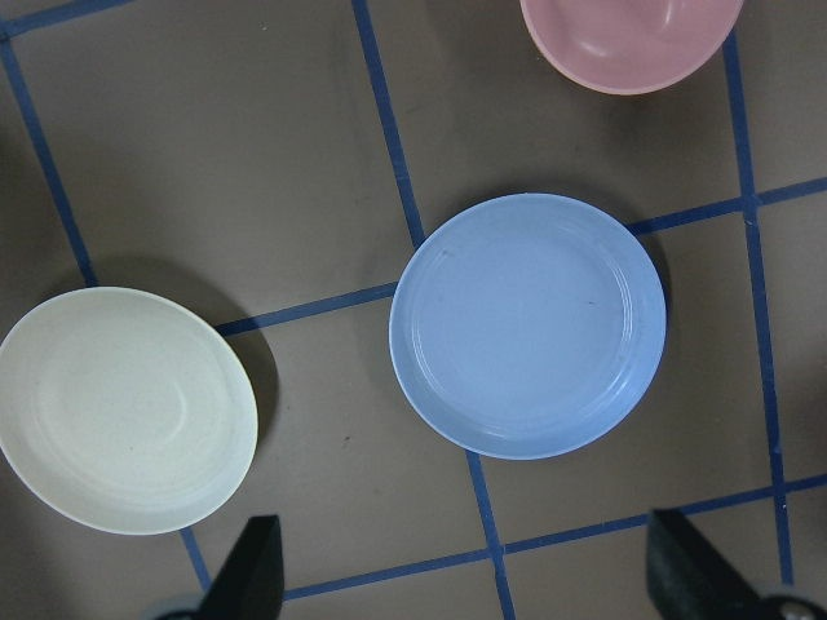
What's the z-distance of the pink plate seen at [615, 45] from the camera? (in cm)
40.7

how far left right up down to get on the pink plate seen at [615, 45]
(in cm)
12.3 to the right / 21.5 up

For alignment with the blue plate seen at [530, 313], is a left correction of the hand required? Return a boolean.
False

Estimate the vertical offset, in the end effector's frame, from the end-effector axis to the blue plate seen at [530, 313]. (in cm)
2.8 up

